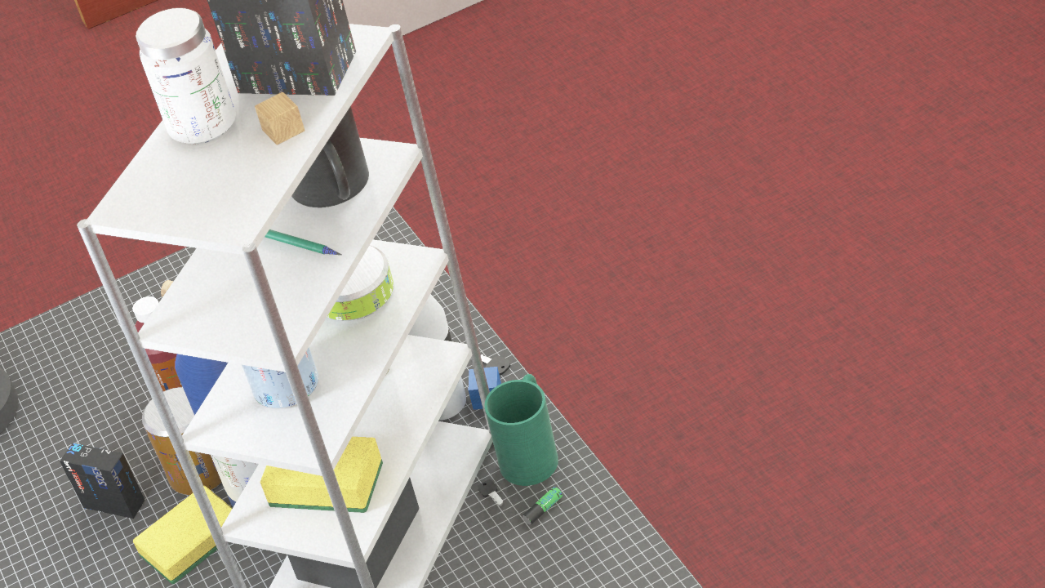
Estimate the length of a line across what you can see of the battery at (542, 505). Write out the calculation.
Physical span ~ 5.2 cm
Opposite edges: (525, 521), (559, 490)
Apparent span = sqrt((559 - 525)**2 + (521 - 490)**2) = 46 px
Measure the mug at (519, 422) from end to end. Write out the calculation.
Physical span ~ 11.7 cm
Opposite edges: (509, 381), (535, 483)
Apparent span = sqrt((535 - 509)**2 + (483 - 381)**2) = 105 px
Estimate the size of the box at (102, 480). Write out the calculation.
Physical span ~ 8.3 cm
Opposite edges: (65, 472), (139, 488)
Apparent span = sqrt((139 - 65)**2 + (488 - 472)**2) = 76 px
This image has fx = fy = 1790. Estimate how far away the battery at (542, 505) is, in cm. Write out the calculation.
Depth = focal length * physical span / apparent span = 1790 * 5.2 / 46 = 202.3 cm
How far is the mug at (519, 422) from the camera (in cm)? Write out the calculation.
Depth = focal length * physical span / apparent span = 1790 * 11.7 / 105 = 199.5 cm
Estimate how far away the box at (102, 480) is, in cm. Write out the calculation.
Depth = focal length * physical span / apparent span = 1790 * 8.3 / 76 = 195.5 cm
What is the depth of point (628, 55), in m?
3.66
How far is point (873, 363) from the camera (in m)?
2.94
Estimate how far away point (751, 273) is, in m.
3.14
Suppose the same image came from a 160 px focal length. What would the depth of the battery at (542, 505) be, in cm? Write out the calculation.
Depth = focal length * physical span / apparent span = 160 * 5.2 / 46 = 18.1 cm
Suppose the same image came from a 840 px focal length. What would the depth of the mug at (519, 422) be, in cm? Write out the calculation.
Depth = focal length * physical span / apparent span = 840 * 11.7 / 105 = 93.6 cm
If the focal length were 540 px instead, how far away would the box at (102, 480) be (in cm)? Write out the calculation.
Depth = focal length * physical span / apparent span = 540 * 8.3 / 76 = 59.0 cm
